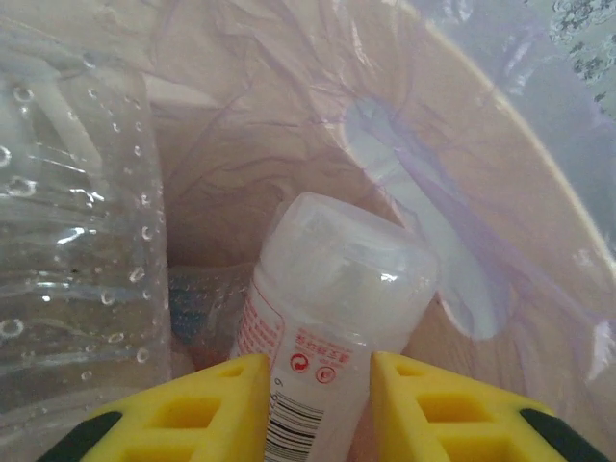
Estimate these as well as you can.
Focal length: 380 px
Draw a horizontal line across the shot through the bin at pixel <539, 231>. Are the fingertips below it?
Yes
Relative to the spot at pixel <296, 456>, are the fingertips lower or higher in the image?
Higher
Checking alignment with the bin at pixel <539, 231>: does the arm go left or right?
Right
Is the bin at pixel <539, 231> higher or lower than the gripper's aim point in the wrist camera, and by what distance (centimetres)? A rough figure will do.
Up by 3 centimetres
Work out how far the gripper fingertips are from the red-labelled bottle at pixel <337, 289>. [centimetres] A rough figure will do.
Approximately 2 centimetres
